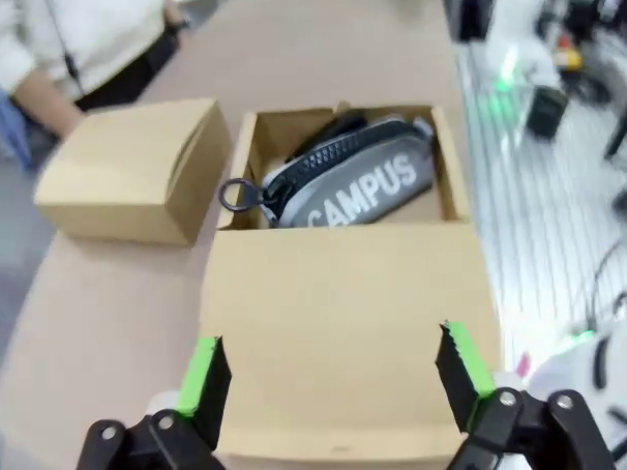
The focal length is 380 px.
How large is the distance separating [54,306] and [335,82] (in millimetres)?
569

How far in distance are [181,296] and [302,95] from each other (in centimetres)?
38.0

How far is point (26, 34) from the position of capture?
1.609 ft

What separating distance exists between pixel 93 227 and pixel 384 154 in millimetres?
387

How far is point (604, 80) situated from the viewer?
2.397 ft

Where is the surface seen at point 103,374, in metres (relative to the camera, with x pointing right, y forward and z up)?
(-0.246, 0.372, -0.162)

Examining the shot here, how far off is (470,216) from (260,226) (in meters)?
0.22

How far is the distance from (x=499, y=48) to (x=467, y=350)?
2.900 ft

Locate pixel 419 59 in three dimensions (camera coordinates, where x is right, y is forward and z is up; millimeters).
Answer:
(198, 632, 329)

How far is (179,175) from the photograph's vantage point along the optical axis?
16.02 inches

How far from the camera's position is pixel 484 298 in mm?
272

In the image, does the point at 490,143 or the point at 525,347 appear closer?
the point at 525,347

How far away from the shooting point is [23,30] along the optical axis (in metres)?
0.48

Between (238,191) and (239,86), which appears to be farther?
(239,86)

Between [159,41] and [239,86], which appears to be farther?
[159,41]

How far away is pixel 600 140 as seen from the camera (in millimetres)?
652

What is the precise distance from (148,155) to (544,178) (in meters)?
0.68

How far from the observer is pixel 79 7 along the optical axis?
53.5 centimetres

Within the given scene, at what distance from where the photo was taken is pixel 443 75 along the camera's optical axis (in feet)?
1.97

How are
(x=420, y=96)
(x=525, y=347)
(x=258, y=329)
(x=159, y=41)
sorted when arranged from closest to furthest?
(x=258, y=329) < (x=525, y=347) < (x=420, y=96) < (x=159, y=41)

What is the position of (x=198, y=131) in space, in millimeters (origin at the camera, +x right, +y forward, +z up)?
(-144, 443, 129)

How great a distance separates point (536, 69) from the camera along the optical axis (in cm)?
73.2

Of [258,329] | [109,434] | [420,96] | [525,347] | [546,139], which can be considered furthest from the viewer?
[546,139]
